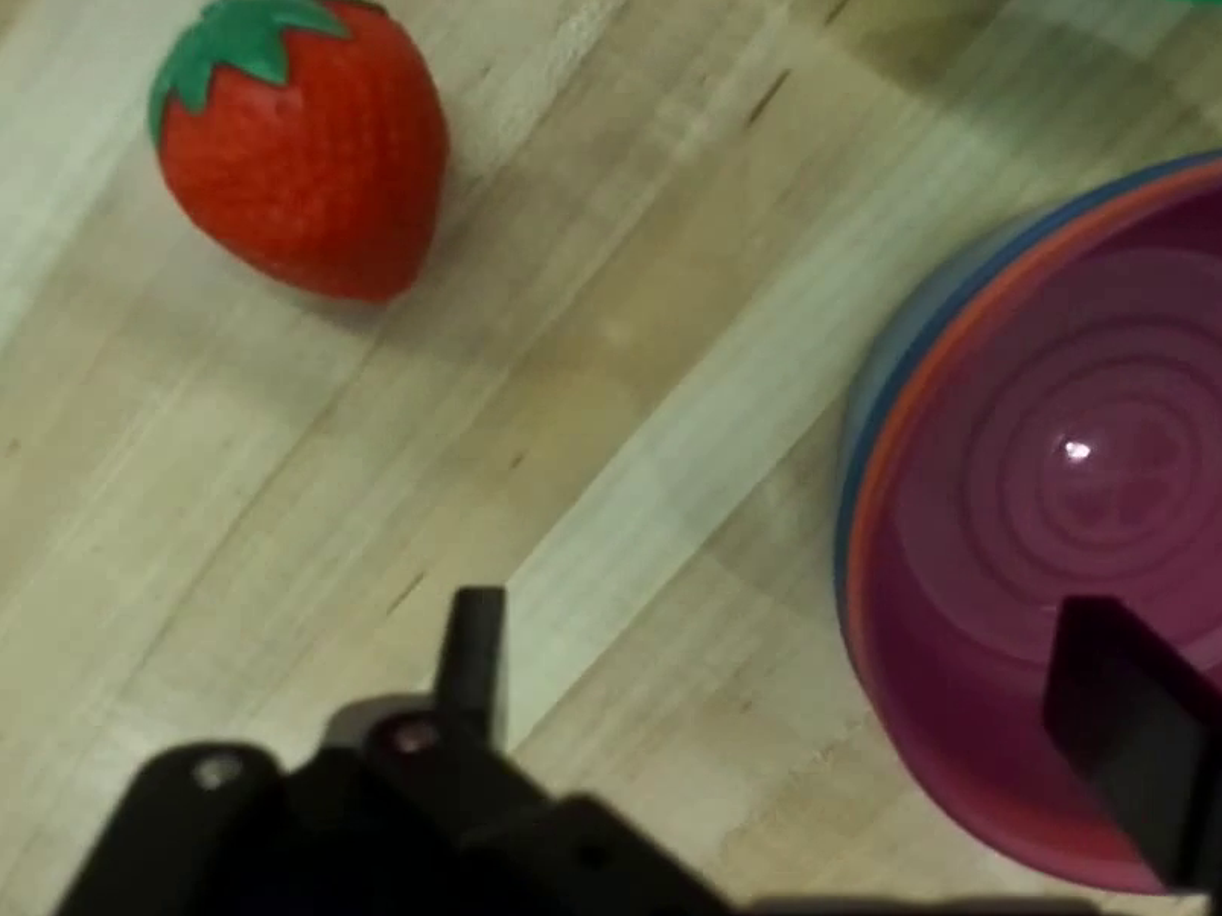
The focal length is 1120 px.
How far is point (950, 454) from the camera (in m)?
0.215
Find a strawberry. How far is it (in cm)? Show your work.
Pixel: (314, 160)
Opposite edges: (148, 114), (446, 164)
Size in the image = sqrt((446 - 148)^2 + (164 - 114)^2) = 302 px
Actual size: about 4.5 cm
Depth = focal length * actual size / size in the image = 1120 * 4.5 / 302 = 16.7 cm
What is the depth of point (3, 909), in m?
0.260
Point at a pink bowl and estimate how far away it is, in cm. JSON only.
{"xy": [1129, 411], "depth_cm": 21.4}
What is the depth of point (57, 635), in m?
0.235
